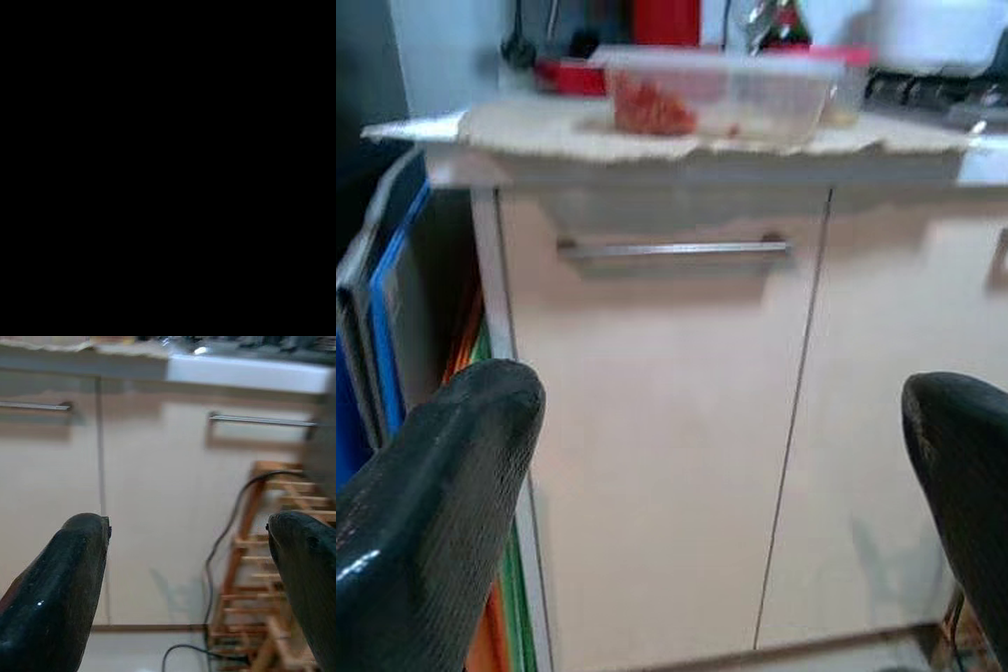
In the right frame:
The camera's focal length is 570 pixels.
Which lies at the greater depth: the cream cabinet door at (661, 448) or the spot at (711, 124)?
The cream cabinet door at (661, 448).
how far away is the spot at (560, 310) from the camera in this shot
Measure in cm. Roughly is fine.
53 cm.
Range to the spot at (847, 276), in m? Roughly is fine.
0.57 m.
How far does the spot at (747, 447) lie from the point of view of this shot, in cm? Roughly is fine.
66 cm.
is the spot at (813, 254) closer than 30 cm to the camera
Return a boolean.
False
